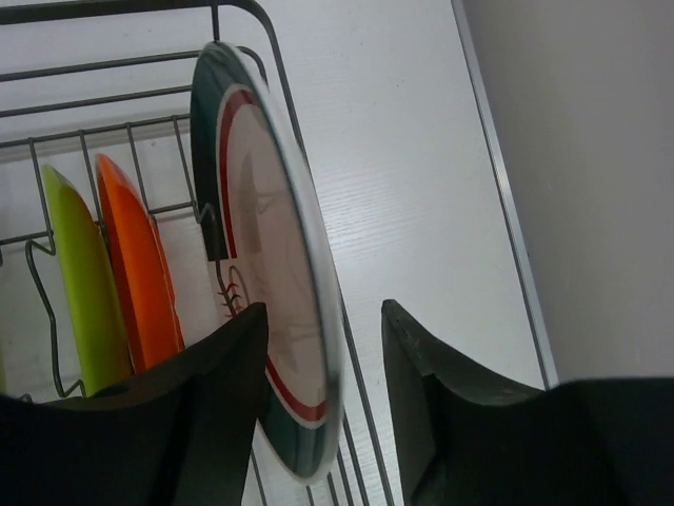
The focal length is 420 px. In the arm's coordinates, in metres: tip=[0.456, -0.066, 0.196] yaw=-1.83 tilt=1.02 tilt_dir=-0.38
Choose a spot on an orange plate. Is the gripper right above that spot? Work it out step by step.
Orange plate: at (137, 252)
Where the gripper would land: (290, 310)
Offset right in the picture ≈ -0.071 m
Offset up in the picture ≈ 0.023 m
Picture right, in the arm's axes = (cos(yaw), sin(yaw)) = (cos(-1.83), sin(-1.83)) = (-0.256, -0.967)
Picture up, in the arm's axes = (-sin(yaw), cos(yaw)) = (0.967, -0.256)
Move = offset right × picture right + offset up × picture up = -0.071 × (-0.256, -0.967) + 0.023 × (0.967, -0.256) = (0.040, 0.063) m
Target = tip + move = (0.456, -0.066) + (0.040, 0.063) = (0.496, -0.003) m
Distance to move = √(0.040² + 0.063²) = 0.075 m
Lined up (within 0.02 m)? 0.075 ≥ 0.02, so no
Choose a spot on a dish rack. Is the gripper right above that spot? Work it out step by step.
Dish rack: at (344, 485)
Where the gripper would land: (290, 310)
Offset right in the picture ≈ 0.041 m
Offset up in the picture ≈ -0.127 m
Picture right, in the arm's axes = (cos(yaw), sin(yaw)) = (cos(-1.83), sin(-1.83)) = (-0.256, -0.967)
Picture up, in the arm's axes = (-sin(yaw), cos(yaw)) = (0.967, -0.256)
Move = offset right × picture right + offset up × picture up = 0.041 × (-0.256, -0.967) + (-0.127) × (0.967, -0.256) = (-0.133, -0.007) m
Target = tip + move = (0.456, -0.066) + (-0.133, -0.007) = (0.323, -0.073) m
Distance to move = √((-0.133)² + (-0.007)²) = 0.133 m
Lined up (within 0.02 m)? 0.133 ≥ 0.02, so no
